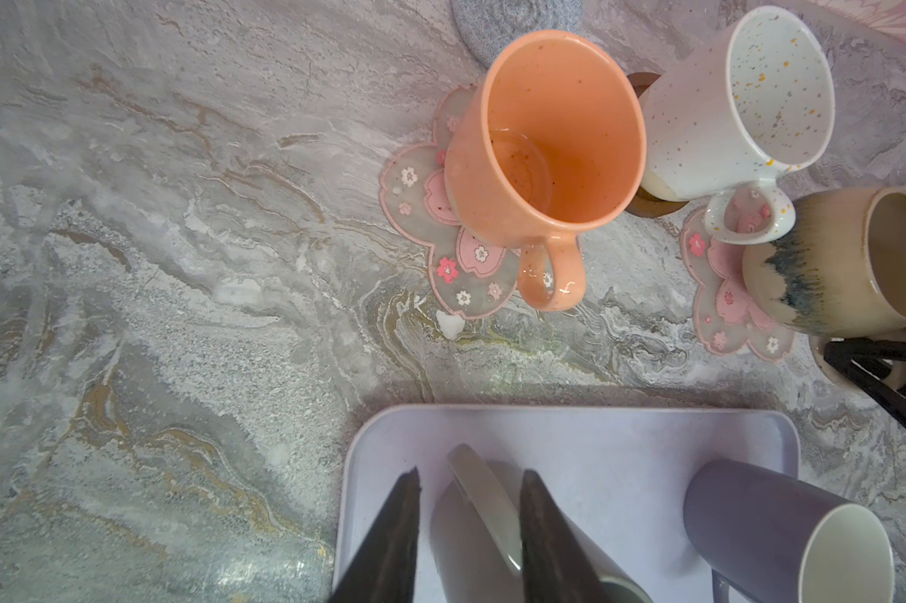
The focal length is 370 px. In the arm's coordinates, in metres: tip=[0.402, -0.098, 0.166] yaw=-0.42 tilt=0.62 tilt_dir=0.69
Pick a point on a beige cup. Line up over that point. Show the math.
Beige cup: at (850, 277)
Spot straight below the gripper: (394, 383)
Error right in the picture ≈ 0.279 m
Error up in the picture ≈ 0.063 m
Picture right, in the arm's axes = (cos(yaw), sin(yaw)) = (cos(-0.42), sin(-0.42)) = (0.913, -0.408)
Picture up, in the arm's axes = (-sin(yaw), cos(yaw)) = (0.408, 0.913)
Move = error right × picture right + error up × picture up = 0.279 × (0.913, -0.408) + 0.063 × (0.408, 0.913) = (0.280, -0.056) m
New position = tip + move = (0.402, -0.098) + (0.280, -0.056) = (0.682, -0.154) m
Distance to move = √(0.280² + (-0.056)²) = 0.286 m
Lined up before moving (within 0.02 m)? 0.286 ≥ 0.02, so no
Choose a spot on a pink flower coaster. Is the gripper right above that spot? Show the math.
Pink flower coaster: at (733, 325)
Spot straight below the gripper: (394, 383)
Error right in the picture ≈ 0.292 m
Error up in the picture ≈ 0.032 m
Picture right, in the arm's axes = (cos(yaw), sin(yaw)) = (cos(-0.42), sin(-0.42)) = (0.913, -0.408)
Picture up, in the arm's axes = (-sin(yaw), cos(yaw)) = (0.408, 0.913)
Move = error right × picture right + error up × picture up = 0.292 × (0.913, -0.408) + 0.032 × (0.408, 0.913) = (0.280, -0.090) m
New position = tip + move = (0.402, -0.098) + (0.280, -0.090) = (0.682, -0.188) m
Distance to move = √(0.280² + (-0.090)²) = 0.294 m
Lined up (within 0.02 m)? 0.294 ≥ 0.02, so no
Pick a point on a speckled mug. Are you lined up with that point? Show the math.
Speckled mug: at (718, 103)
Spot straight below the gripper: (394, 383)
Error right in the picture ≈ 0.164 m
Error up in the picture ≈ 0.151 m
Picture right, in the arm's axes = (cos(yaw), sin(yaw)) = (cos(-0.42), sin(-0.42)) = (0.913, -0.408)
Picture up, in the arm's axes = (-sin(yaw), cos(yaw)) = (0.408, 0.913)
Move = error right × picture right + error up × picture up = 0.164 × (0.913, -0.408) + 0.151 × (0.408, 0.913) = (0.211, 0.071) m
New position = tip + move = (0.402, -0.098) + (0.211, 0.071) = (0.613, -0.027) m
Distance to move = √(0.211² + 0.071²) = 0.223 m
Lined up (within 0.02 m)? 0.223 ≥ 0.02, so no
